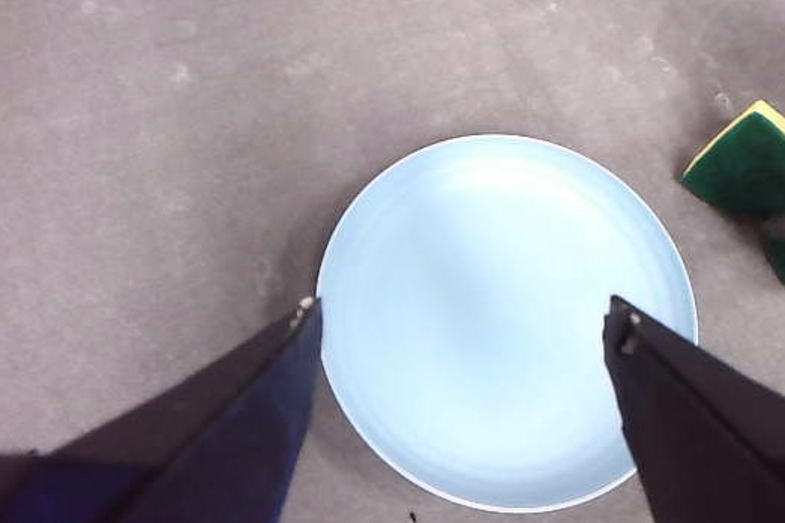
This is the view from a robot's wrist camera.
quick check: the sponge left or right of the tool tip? Right, no doubt.
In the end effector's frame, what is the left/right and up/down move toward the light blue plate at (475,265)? Shift 6 millimetres to the right and 108 millimetres down.
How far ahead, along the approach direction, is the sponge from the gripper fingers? I'd say 252 millimetres.
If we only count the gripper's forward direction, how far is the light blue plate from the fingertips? Approximately 233 millimetres.
